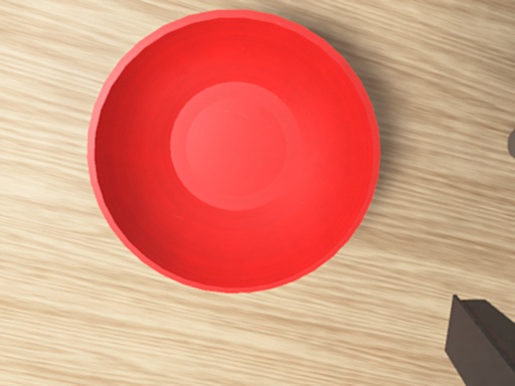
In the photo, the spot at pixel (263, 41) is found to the right of the gripper.
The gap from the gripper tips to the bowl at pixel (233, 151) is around 14.4 cm.
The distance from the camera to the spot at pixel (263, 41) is 17.8 cm.
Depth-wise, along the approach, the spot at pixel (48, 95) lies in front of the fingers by 14.6 cm.
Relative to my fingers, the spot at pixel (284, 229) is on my right.
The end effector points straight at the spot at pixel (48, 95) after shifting 9.4 cm left and 2.6 cm up.
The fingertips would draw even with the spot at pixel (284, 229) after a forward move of 13.2 cm.
